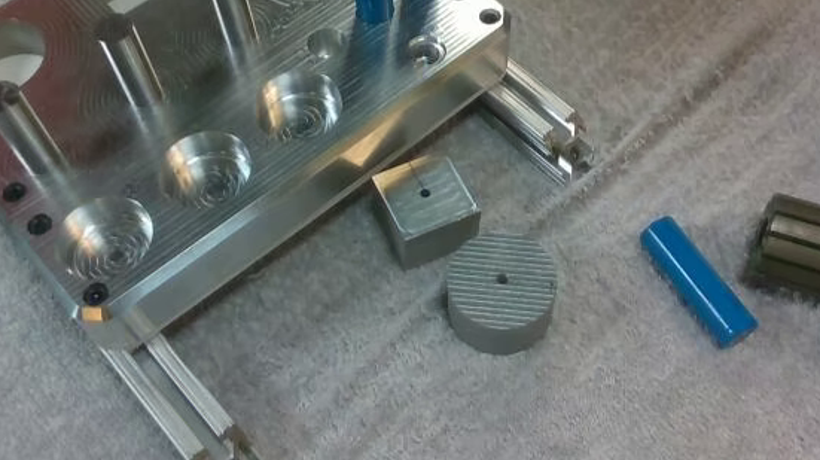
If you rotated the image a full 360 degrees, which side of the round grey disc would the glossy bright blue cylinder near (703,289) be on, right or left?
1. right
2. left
1.

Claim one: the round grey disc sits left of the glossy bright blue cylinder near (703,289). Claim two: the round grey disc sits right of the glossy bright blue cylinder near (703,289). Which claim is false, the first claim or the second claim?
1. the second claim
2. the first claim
1.

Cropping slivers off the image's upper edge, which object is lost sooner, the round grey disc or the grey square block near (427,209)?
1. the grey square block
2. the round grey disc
1.

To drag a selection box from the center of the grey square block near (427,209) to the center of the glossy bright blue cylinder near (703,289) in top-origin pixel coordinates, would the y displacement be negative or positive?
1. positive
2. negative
1.

